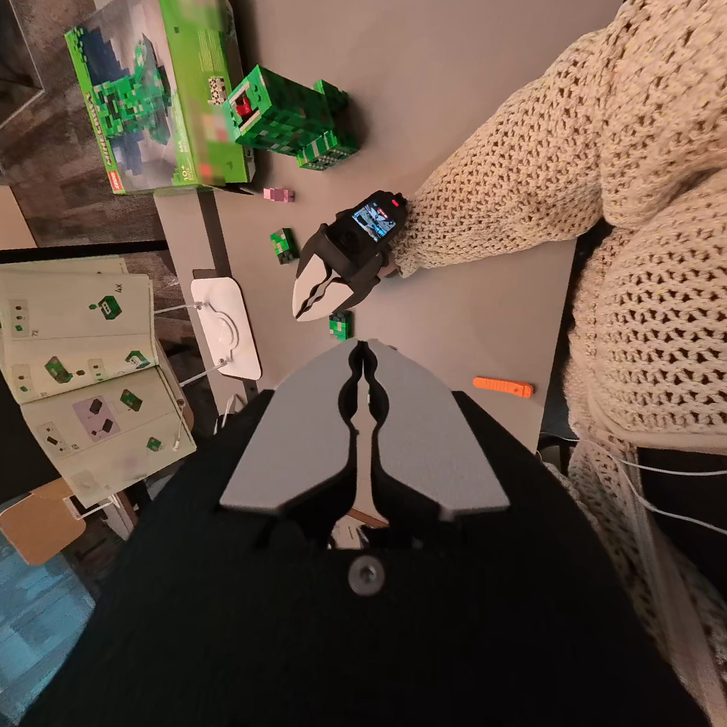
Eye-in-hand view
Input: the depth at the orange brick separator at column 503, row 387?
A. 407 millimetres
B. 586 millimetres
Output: A.
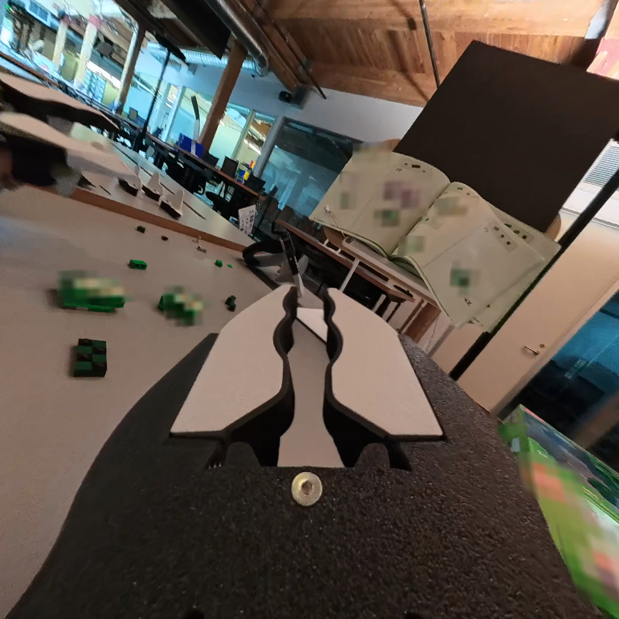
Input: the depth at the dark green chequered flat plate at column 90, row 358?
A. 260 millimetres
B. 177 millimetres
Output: B.
